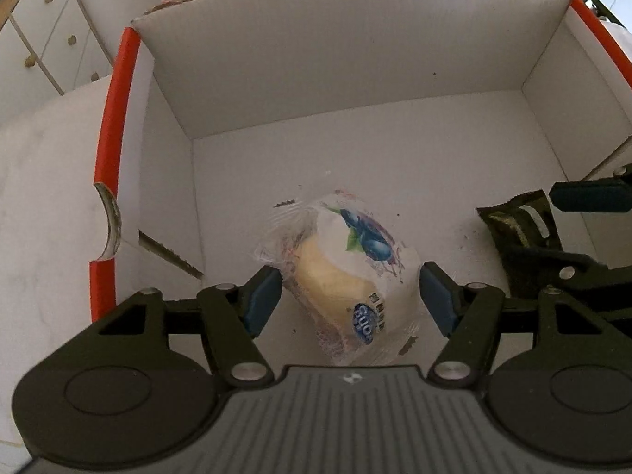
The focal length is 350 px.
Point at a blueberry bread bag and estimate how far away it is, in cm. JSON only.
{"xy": [350, 271], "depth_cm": 13.0}
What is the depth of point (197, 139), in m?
0.226
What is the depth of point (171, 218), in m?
0.157
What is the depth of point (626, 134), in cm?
16.5
